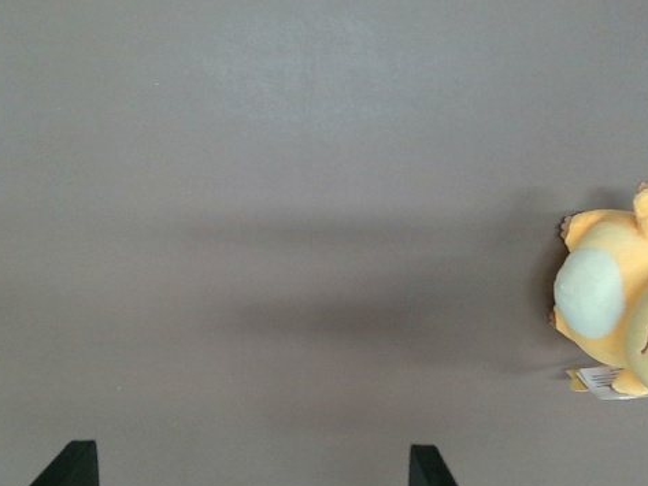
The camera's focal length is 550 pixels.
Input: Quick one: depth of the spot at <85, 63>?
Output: About 20.7 in from the camera.
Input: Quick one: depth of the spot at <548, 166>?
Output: About 21.9 in from the camera.
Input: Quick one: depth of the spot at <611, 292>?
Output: About 19.1 in from the camera.
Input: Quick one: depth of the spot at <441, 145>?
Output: About 21.6 in from the camera.
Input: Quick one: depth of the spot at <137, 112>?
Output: About 21.1 in from the camera.
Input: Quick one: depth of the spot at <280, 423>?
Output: About 24.6 in from the camera.
